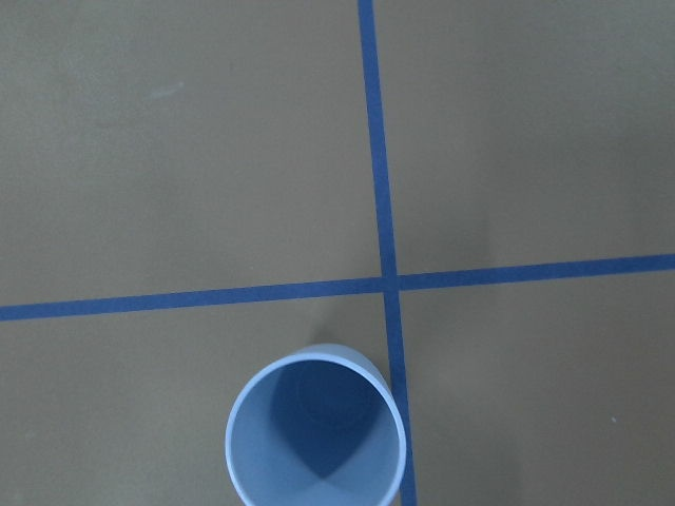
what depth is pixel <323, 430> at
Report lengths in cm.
31.0 centimetres

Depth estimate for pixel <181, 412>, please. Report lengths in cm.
32.2 centimetres

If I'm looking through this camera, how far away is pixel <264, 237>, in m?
0.322 metres

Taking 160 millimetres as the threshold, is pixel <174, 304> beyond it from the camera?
Yes

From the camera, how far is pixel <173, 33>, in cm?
33.1 centimetres

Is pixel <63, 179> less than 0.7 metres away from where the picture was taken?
Yes

